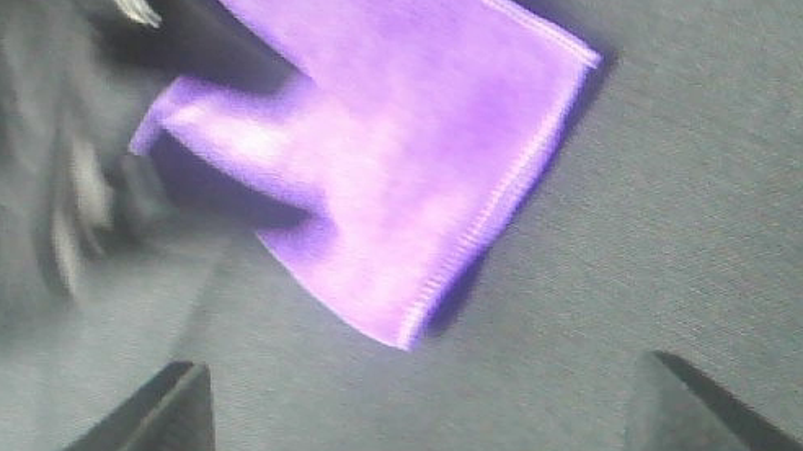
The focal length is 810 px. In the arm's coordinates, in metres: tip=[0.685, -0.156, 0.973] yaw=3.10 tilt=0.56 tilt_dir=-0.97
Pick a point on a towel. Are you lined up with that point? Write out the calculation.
Towel: at (384, 136)
Spot straight below the gripper: (601, 320)
Error right in the picture ≈ -0.093 m
Error up in the picture ≈ 0.080 m
Picture right, in the arm's axes = (cos(yaw), sin(yaw)) = (cos(3.10), sin(3.10)) = (-0.999, 0.042)
Picture up, in the arm's axes = (-sin(yaw), cos(yaw)) = (-0.042, -0.999)
Move = error right × picture right + error up × picture up = -0.093 × (-0.999, 0.042) + 0.080 × (-0.042, -0.999) = (0.090, -0.084) m
Goal = tip + move = (0.685, -0.156) + (0.090, -0.084) = (0.775, -0.240) m
Distance to move = √(0.090² + (-0.084)²) = 0.123 m
Lined up (within 0.02 m)? 0.123 ≥ 0.02, so no
